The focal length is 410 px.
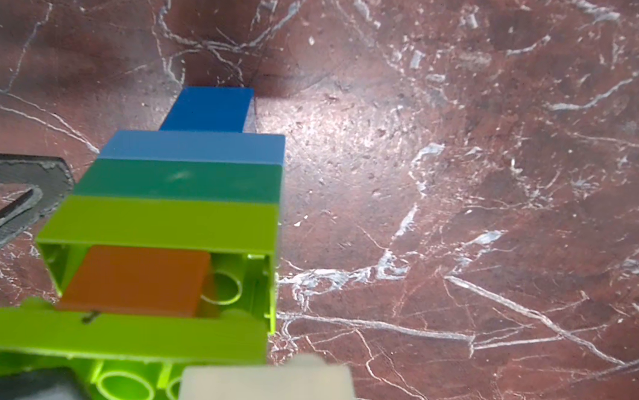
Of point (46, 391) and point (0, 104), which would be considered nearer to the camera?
point (46, 391)

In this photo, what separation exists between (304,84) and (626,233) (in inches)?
7.23

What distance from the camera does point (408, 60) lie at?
17.7 centimetres

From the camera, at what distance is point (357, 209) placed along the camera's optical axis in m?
0.221

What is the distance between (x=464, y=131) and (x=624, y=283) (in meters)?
0.141

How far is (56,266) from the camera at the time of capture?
10.1 centimetres

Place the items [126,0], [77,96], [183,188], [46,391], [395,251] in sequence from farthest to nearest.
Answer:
1. [395,251]
2. [77,96]
3. [126,0]
4. [183,188]
5. [46,391]

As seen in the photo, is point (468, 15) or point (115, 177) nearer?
point (115, 177)

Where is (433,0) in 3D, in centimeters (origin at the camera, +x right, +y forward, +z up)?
(4.3, 16.4, 7.2)

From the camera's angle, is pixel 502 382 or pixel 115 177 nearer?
pixel 115 177

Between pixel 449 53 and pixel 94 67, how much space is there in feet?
0.507

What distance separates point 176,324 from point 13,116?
0.171 meters

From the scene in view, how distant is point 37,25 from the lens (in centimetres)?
16.0

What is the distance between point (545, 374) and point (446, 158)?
192mm

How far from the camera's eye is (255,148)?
13.4 cm

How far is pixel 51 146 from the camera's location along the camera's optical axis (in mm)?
194

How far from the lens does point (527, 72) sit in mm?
182

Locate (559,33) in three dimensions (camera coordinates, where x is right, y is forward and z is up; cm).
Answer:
(9.2, 17.4, 6.1)

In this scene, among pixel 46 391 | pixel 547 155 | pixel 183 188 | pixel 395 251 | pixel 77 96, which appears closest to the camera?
pixel 46 391

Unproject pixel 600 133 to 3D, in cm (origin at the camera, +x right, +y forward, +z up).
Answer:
(12.3, 20.0, 2.8)

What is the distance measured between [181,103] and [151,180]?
0.167 ft

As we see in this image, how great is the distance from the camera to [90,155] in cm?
19.8

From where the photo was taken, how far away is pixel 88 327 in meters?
0.080
